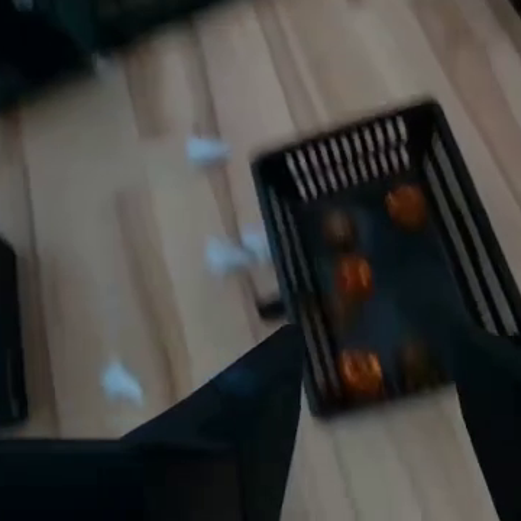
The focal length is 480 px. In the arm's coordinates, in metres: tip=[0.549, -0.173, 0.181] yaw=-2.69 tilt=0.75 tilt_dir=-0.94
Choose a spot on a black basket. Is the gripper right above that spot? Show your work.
Black basket: pixel (439, 265)
Spot straight below the gripper: (397, 402)
Gap right in the picture ≈ 0.028 m
Gap up in the picture ≈ 0.083 m
Picture right, in the arm's axes = (cos(yaw), sin(yaw)) = (cos(-2.69), sin(-2.69)) = (-0.900, -0.436)
Picture up, in the arm's axes = (-sin(yaw), cos(yaw)) = (0.436, -0.900)
Move = gap right × picture right + gap up × picture up = 0.028 × (-0.900, -0.436) + 0.083 × (0.436, -0.900) = (0.011, -0.087) m
Target = tip + move = (0.549, -0.173) + (0.011, -0.087) = (0.560, -0.260) m
Distance to move = √(0.011² + (-0.087)²) = 0.088 m
Lined up (within 0.02 m)? 0.088 ≥ 0.02, so no
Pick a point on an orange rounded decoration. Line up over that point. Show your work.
Orange rounded decoration: pixel (407, 209)
Spot straight below the gripper: (397, 402)
Gap right in the picture ≈ 0.011 m
Gap up in the picture ≈ 0.118 m
Picture right, in the arm's axes = (cos(yaw), sin(yaw)) = (cos(-2.69), sin(-2.69)) = (-0.900, -0.436)
Picture up, in the arm's axes = (-sin(yaw), cos(yaw)) = (0.436, -0.900)
Move = gap right × picture right + gap up × picture up = 0.011 × (-0.900, -0.436) + 0.118 × (0.436, -0.900) = (0.042, -0.111) m
Target = tip + move = (0.549, -0.173) + (0.042, -0.111) = (0.591, -0.284) m
Distance to move = √(0.042² + (-0.111)²) = 0.119 m
Lined up already (within 0.02 m)? 0.119 ≥ 0.02, so no
